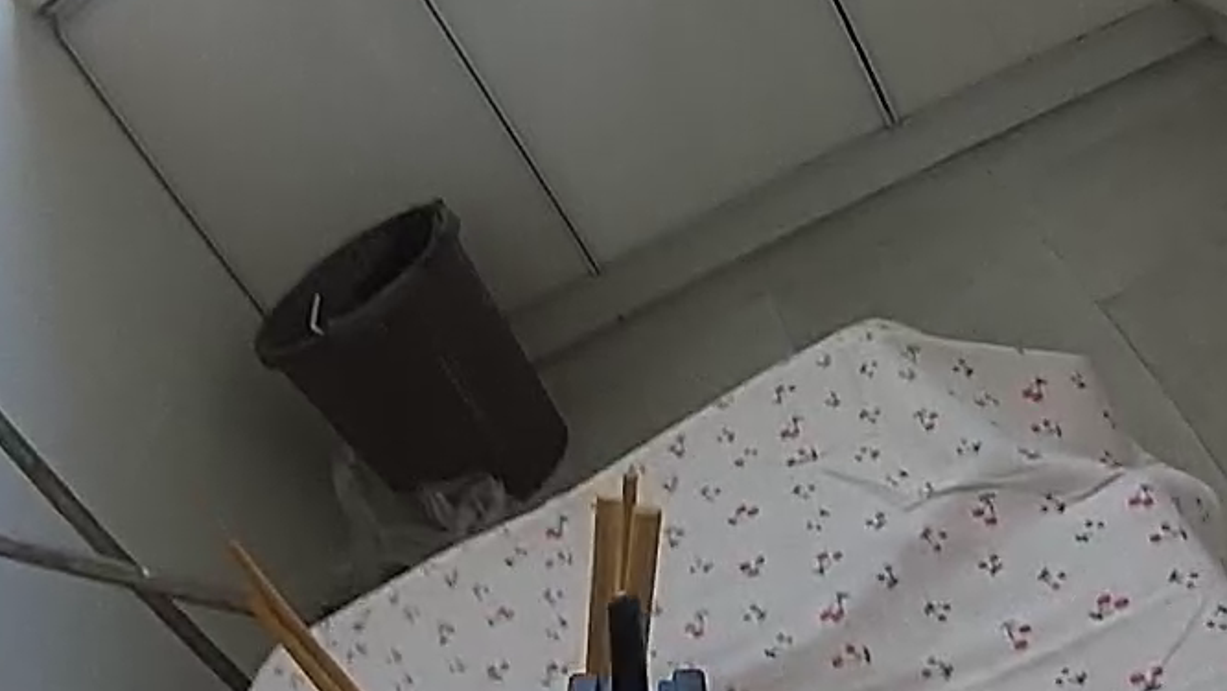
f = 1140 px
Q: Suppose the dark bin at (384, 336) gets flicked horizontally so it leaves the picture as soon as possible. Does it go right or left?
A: left
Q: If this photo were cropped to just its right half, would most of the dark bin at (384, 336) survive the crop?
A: no
